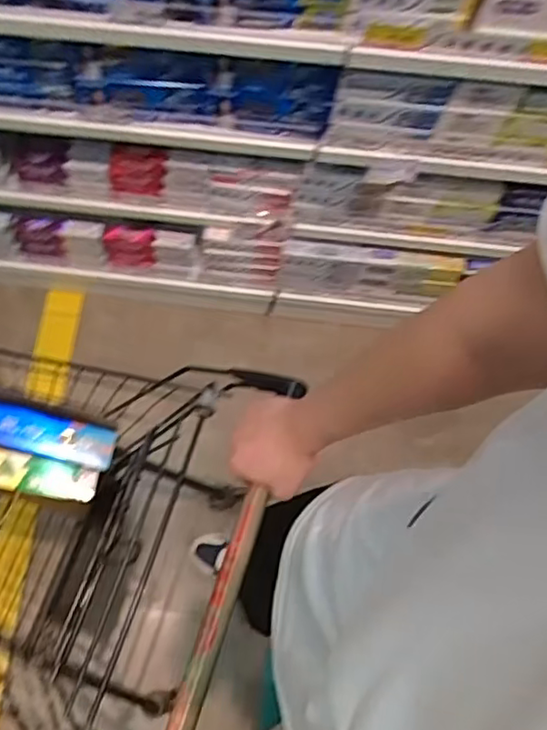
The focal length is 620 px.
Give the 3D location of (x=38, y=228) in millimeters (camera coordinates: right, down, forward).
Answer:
(-573, -331, 1433)

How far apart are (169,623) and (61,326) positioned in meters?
0.85

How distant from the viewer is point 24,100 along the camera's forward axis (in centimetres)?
114.1

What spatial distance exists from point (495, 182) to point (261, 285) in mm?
566

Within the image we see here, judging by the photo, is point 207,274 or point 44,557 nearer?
point 44,557

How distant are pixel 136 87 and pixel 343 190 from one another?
0.49 metres

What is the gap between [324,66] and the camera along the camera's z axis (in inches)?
42.18

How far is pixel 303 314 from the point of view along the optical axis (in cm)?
169.6

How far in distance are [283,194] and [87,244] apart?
487 millimetres

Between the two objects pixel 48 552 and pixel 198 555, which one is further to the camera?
pixel 198 555

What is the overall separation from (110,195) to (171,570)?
2.850 ft

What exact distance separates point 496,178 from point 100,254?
898mm

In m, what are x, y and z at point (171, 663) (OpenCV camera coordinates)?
(-0.232, 0.655, 1.368)

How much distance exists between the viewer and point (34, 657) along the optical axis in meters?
0.95

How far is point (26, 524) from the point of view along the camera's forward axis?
1102mm

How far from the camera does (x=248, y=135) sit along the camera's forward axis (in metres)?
1.21

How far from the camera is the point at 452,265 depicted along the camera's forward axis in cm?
156.8

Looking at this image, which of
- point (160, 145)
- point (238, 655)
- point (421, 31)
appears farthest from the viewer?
point (238, 655)

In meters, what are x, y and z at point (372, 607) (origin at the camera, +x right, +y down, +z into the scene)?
(0.061, 0.159, 0.431)

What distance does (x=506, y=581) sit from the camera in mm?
315

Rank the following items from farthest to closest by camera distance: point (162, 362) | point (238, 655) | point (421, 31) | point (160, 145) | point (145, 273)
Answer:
point (162, 362)
point (145, 273)
point (238, 655)
point (160, 145)
point (421, 31)

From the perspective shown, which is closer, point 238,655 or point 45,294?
point 238,655

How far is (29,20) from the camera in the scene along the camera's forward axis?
3.226 feet
